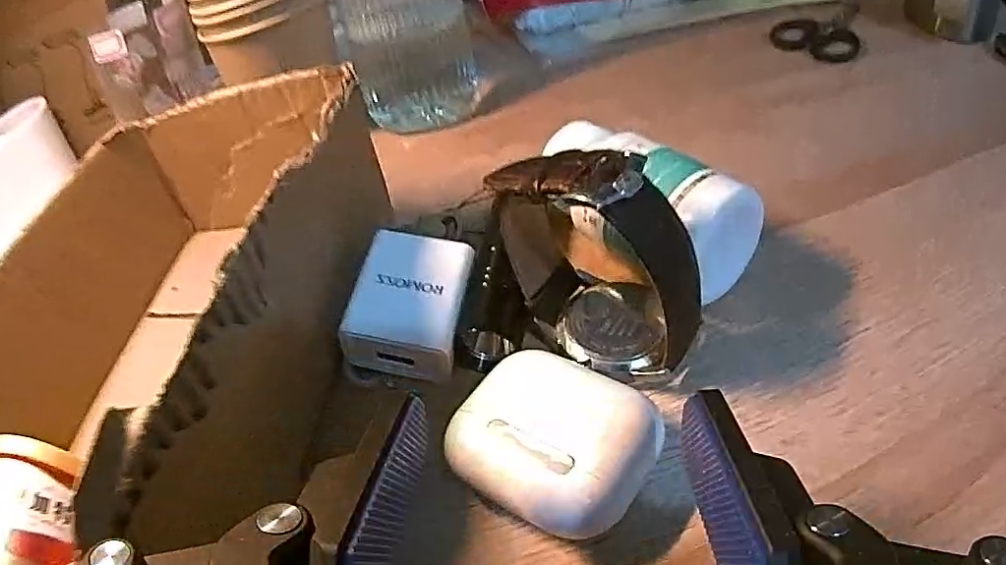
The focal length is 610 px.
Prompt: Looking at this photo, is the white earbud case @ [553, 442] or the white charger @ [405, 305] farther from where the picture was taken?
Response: The white charger.

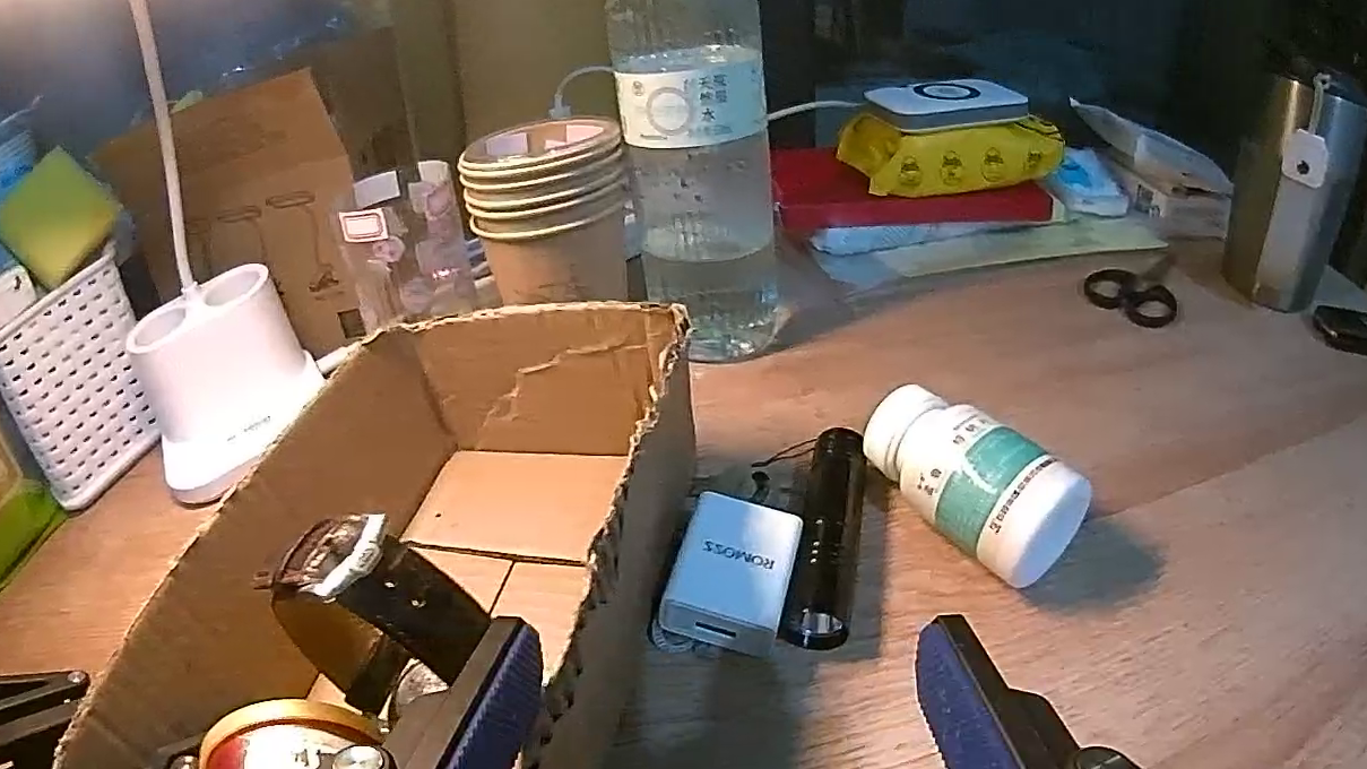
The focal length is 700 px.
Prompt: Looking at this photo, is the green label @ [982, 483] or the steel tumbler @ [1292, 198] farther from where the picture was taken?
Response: The steel tumbler.

